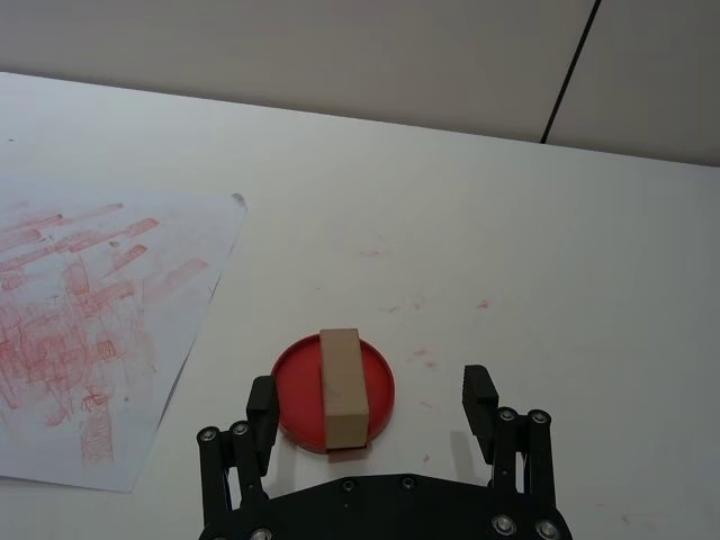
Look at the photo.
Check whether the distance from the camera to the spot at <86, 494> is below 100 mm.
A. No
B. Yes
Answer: A. No
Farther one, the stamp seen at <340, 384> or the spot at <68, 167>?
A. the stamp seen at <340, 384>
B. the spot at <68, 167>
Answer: B. the spot at <68, 167>
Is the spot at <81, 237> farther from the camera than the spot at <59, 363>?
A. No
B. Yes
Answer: B. Yes
